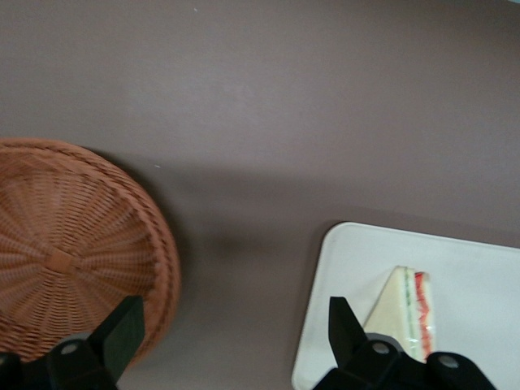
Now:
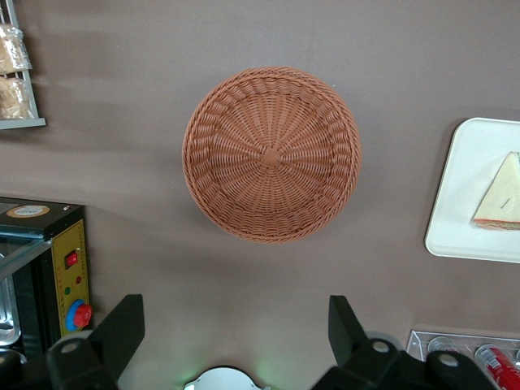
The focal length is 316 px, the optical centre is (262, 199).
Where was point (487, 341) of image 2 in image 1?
out of view
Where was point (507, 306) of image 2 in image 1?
out of view
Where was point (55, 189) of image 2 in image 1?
out of view
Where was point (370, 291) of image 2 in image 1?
out of view
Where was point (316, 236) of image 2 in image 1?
[142, 366]
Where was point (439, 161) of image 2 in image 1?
[308, 273]
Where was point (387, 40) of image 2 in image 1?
[229, 112]
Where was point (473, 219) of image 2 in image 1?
hidden
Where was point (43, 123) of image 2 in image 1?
out of view
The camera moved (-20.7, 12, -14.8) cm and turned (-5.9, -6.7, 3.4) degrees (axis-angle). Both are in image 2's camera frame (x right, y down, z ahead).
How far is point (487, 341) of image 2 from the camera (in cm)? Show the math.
Same point in image 1: out of view, so can't triangulate
Depth by eye: about 67.6 cm
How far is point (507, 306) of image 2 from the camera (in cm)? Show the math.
Same point in image 1: out of view, so can't triangulate
Depth by eye: about 65.7 cm
